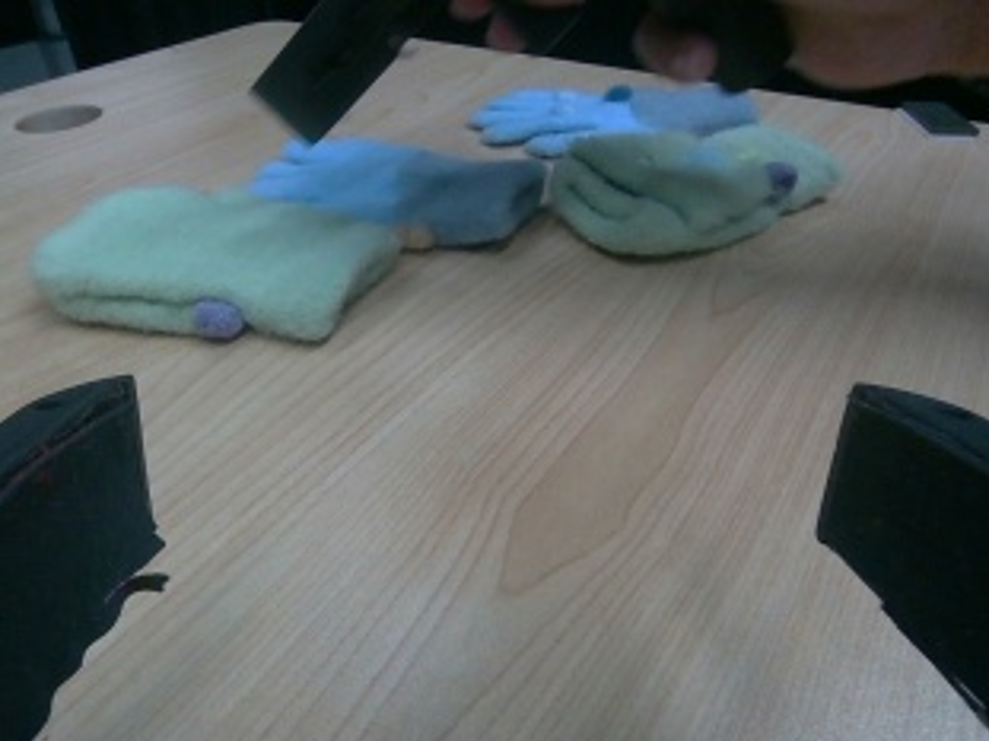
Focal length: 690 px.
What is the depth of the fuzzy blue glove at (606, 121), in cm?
32.9
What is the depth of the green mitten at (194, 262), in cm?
22.9
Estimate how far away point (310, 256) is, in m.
0.23
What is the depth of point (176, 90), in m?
0.45
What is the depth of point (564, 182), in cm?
26.6
